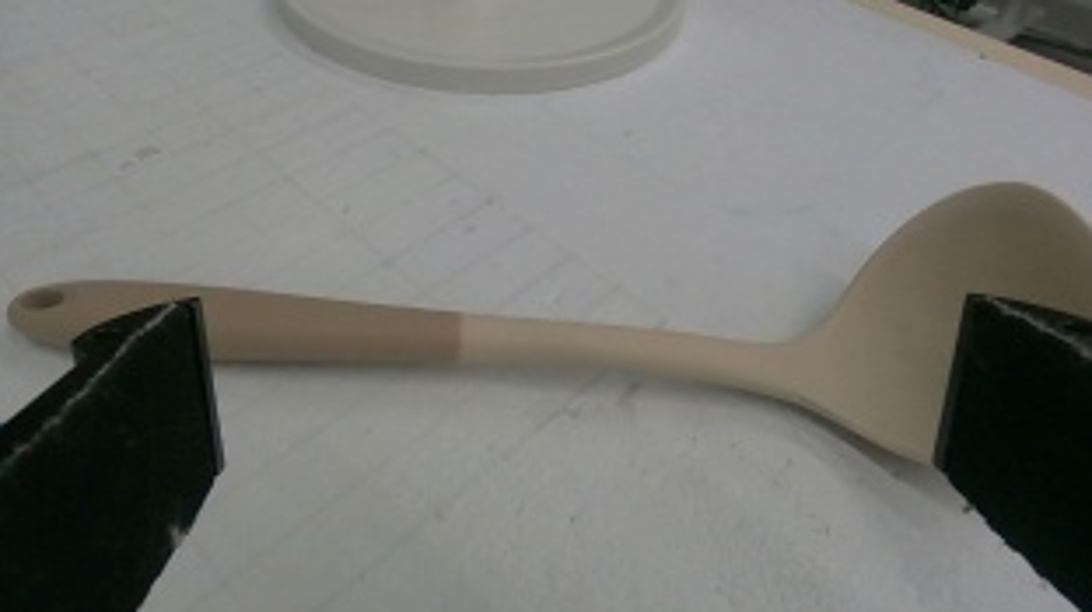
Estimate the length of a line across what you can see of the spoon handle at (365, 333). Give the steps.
Physical size ≈ 22.2 cm
Edges: (8, 311), (794, 360)
Apparent size = √((794 − 8)² + (360 − 311)²) = 788 px
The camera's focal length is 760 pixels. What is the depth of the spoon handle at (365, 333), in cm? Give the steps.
Distance from the camera = focal length × physical size ÷ apparent size = 760 × 22.2 ÷ 788 = 21.4 cm
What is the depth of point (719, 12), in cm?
39.0
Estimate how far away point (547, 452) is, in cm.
20.3
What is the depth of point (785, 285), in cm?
25.2
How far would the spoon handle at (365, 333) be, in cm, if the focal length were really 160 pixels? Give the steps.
Distance from the camera = focal length × physical size ÷ apparent size = 160 × 22.2 ÷ 788 = 4.5 cm
